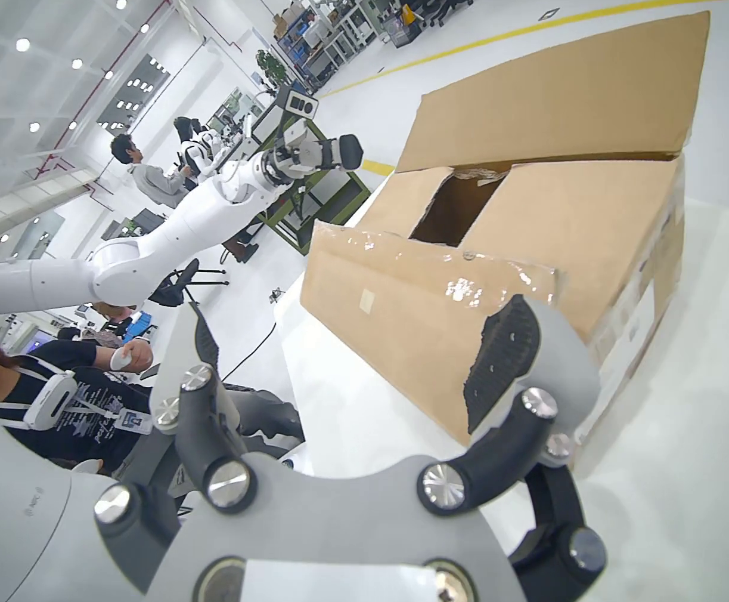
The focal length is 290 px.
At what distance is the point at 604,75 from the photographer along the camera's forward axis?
0.19 metres

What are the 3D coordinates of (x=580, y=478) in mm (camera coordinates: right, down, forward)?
(195, 161, 255)

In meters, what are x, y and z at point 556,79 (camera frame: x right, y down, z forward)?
(0.165, -0.189, 0.225)

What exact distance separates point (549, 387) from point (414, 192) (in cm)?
31.6

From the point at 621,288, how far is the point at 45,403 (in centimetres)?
113.1

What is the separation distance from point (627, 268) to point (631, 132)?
9.3cm

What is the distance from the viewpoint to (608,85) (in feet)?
0.62

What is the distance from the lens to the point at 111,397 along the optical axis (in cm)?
82.4

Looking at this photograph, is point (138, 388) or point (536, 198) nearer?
point (536, 198)

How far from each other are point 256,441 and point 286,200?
1.46 metres

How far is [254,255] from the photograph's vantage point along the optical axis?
294.3cm

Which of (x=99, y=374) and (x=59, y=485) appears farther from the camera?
(x=99, y=374)

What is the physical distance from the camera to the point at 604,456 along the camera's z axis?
251mm

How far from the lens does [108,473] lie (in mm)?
776

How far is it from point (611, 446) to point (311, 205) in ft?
7.03

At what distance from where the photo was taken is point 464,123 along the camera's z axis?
0.31m

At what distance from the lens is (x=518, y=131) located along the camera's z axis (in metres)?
0.24

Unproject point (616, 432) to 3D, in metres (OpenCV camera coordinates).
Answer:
(0.227, 0.119, 0.253)

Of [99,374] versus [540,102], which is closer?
[540,102]

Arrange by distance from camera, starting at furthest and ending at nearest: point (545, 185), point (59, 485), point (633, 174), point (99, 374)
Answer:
point (99, 374)
point (59, 485)
point (545, 185)
point (633, 174)

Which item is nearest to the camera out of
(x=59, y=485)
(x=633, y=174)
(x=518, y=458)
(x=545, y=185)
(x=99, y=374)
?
(x=518, y=458)

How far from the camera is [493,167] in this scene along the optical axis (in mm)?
266

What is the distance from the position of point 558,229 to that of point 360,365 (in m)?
0.38
